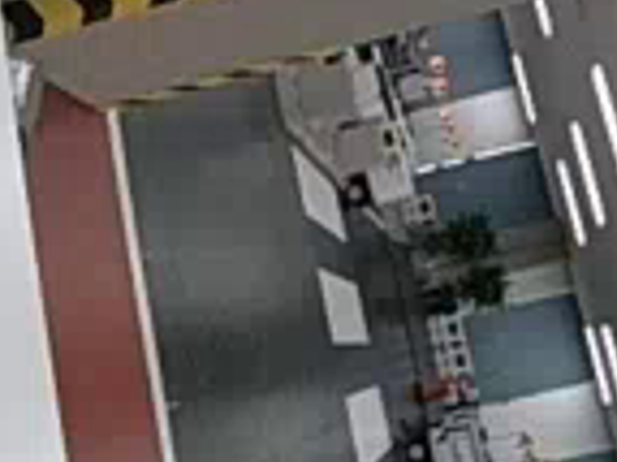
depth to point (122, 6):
93.1 inches
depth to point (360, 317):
326.8 inches
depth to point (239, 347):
167.6 inches
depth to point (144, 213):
135.6 inches
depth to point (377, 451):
295.0 inches
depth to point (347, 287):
312.8 inches
